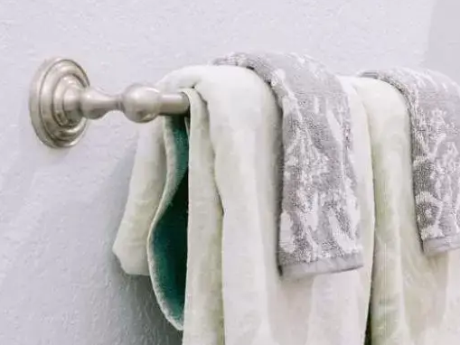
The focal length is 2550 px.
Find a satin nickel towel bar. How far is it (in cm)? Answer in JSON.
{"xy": [136, 104], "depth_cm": 261.9}
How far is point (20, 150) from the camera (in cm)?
266.7
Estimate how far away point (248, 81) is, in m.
2.750
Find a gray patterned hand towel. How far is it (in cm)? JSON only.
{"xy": [312, 163], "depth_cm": 277.9}
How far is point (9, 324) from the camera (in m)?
2.656
